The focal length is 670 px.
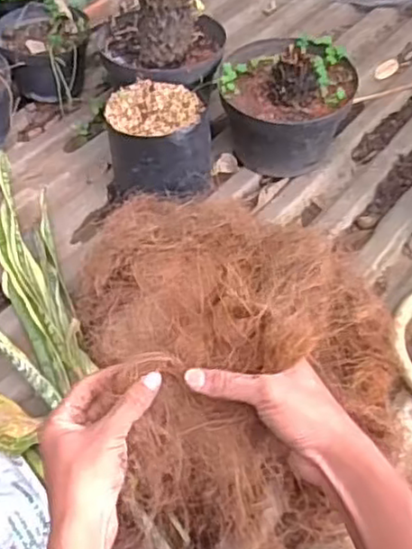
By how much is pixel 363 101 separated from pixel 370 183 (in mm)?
214

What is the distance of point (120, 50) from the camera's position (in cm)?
110.5

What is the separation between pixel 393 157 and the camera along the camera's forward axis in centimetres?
114.2

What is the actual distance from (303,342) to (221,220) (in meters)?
0.386

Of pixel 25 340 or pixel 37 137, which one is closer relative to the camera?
pixel 25 340

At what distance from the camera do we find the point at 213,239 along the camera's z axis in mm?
847

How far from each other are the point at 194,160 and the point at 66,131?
0.303 meters

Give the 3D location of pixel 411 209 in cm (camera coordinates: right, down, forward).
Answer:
(32.8, -10.5, 107.8)

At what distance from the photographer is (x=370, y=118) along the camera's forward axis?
3.958 ft

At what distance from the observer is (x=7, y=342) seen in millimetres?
854

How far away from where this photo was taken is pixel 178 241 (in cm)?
83.0

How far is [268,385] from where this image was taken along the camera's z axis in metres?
0.496

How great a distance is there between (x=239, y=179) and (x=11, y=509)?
2.038ft

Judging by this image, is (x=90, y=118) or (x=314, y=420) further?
(x=90, y=118)

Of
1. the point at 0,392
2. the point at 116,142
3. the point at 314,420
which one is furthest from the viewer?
the point at 116,142

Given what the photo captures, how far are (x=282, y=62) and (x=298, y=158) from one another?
0.152 meters

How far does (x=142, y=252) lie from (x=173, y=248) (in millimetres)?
42

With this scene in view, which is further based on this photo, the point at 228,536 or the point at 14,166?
the point at 14,166

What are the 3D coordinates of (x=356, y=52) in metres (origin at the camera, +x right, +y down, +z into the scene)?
(0.308, -0.455, 1.350)

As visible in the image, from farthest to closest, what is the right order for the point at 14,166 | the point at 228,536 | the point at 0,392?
the point at 14,166 > the point at 0,392 > the point at 228,536

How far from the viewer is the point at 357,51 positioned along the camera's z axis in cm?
135.7

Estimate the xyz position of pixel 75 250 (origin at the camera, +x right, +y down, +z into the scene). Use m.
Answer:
(-0.201, -0.037, 1.015)

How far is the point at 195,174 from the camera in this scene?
98.2 centimetres
